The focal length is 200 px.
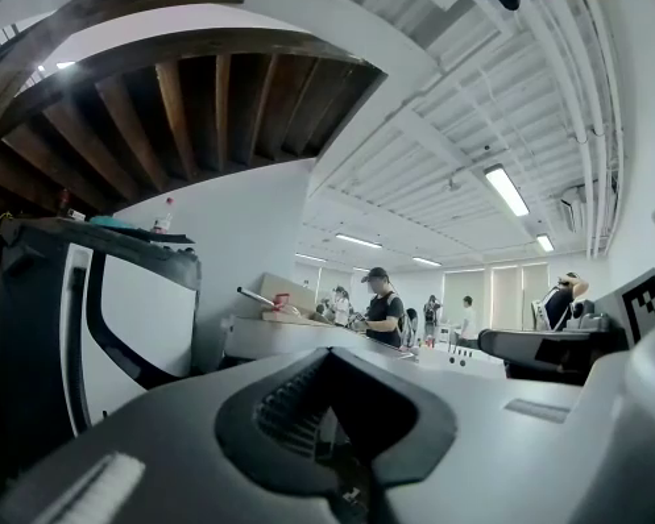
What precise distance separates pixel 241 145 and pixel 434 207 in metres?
3.040

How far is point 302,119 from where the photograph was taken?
1472 millimetres

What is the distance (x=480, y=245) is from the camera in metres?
4.329

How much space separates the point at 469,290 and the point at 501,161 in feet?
14.718

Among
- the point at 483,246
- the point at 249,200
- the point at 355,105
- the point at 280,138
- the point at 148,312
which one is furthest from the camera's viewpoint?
the point at 483,246

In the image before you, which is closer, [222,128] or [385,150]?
[222,128]

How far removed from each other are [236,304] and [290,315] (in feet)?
2.426

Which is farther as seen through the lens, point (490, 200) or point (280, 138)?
point (490, 200)

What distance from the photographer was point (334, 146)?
5.743ft

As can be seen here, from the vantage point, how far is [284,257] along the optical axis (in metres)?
1.991

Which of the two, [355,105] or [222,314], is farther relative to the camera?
[222,314]

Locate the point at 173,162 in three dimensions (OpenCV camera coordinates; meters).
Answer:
(-1.208, -0.767, 1.221)

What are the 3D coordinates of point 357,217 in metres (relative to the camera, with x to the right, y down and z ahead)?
(0.622, -0.908, 3.988)

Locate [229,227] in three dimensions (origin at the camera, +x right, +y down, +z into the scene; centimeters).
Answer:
(-89.8, -31.7, 171.0)

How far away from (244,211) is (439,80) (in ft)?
6.075

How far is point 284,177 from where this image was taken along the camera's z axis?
1990 mm

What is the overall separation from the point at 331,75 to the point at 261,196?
123.6 centimetres

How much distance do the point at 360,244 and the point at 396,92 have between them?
3.995 metres

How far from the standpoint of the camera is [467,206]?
2773 millimetres

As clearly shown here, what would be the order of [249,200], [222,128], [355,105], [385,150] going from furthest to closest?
[385,150] > [249,200] > [355,105] > [222,128]

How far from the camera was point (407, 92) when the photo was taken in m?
1.064

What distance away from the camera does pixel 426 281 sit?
5.700 metres

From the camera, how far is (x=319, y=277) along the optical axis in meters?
6.064
